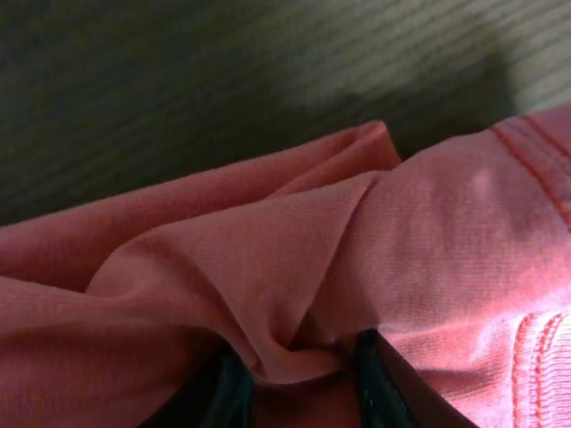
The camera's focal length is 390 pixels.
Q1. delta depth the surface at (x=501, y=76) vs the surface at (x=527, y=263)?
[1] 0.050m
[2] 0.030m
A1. 2

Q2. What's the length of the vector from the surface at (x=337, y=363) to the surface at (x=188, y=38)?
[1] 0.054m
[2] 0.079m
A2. 2

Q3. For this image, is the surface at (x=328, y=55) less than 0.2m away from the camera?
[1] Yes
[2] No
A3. 1

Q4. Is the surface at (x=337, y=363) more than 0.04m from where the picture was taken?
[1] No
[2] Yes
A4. 2

